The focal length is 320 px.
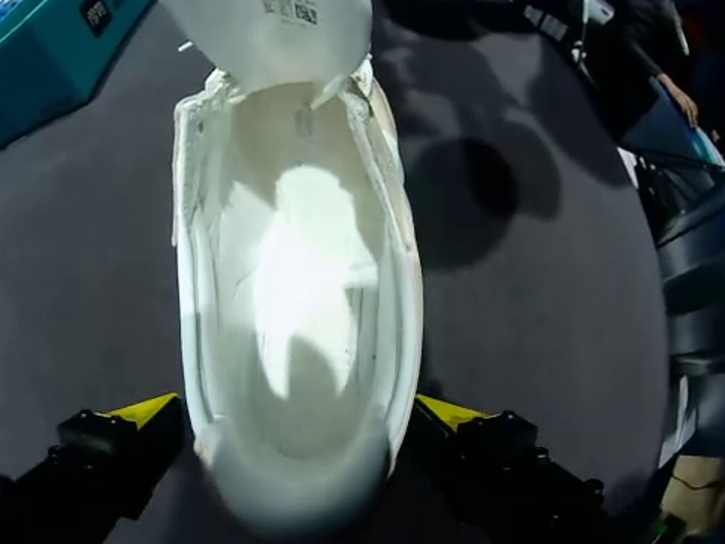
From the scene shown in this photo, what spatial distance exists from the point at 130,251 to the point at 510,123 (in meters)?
0.324

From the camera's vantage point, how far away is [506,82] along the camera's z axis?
263mm

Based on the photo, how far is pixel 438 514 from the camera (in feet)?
0.494

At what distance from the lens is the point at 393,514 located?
14.8 centimetres

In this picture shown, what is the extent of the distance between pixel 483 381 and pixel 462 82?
255 mm

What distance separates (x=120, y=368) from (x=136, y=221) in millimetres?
103

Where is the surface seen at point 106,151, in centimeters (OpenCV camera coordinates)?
(-21.4, -11.0, 19.2)

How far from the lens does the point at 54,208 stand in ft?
0.566

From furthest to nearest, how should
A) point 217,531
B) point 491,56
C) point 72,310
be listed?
point 491,56
point 72,310
point 217,531

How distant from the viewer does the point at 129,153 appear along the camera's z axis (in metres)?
0.194

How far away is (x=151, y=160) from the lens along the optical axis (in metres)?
0.193

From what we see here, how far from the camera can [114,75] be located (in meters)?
0.221

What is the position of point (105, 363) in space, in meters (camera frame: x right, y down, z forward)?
(-0.165, 0.059, 0.149)

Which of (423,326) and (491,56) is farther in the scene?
(491,56)

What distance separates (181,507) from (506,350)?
228mm

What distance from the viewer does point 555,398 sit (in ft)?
0.584

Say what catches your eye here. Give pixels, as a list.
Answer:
- white shoe (293, 229)

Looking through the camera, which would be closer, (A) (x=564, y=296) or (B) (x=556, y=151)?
(A) (x=564, y=296)
